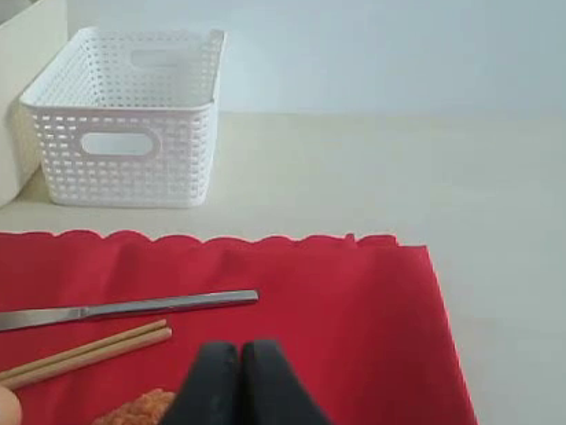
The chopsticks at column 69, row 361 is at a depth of 38.0 centimetres.
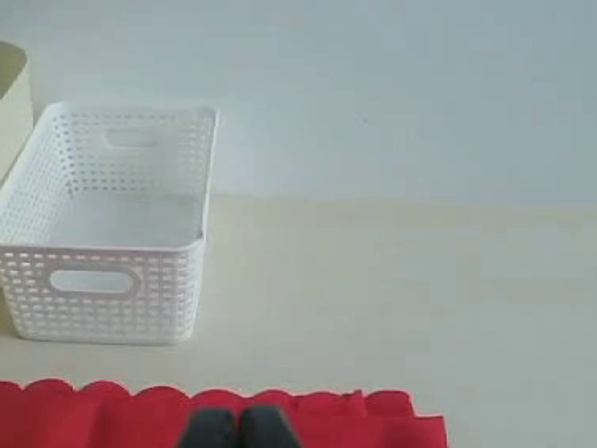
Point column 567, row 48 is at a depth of 64.1 centimetres.
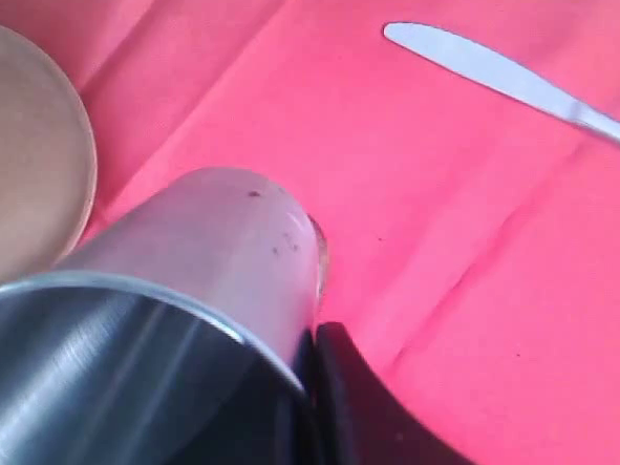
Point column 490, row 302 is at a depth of 25.6 centimetres.
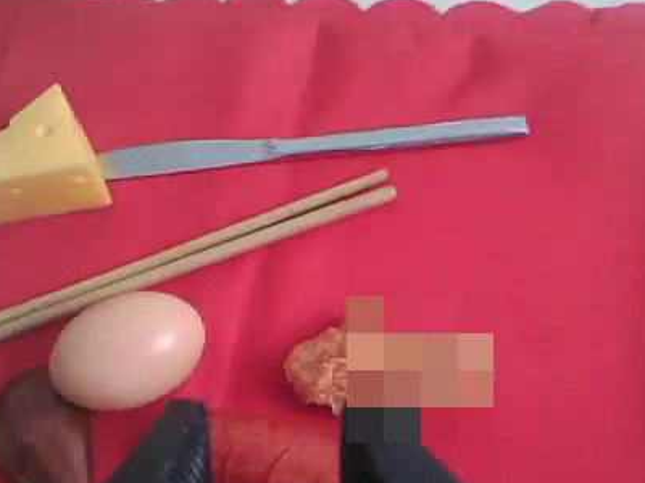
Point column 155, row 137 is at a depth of 36.9 centimetres.
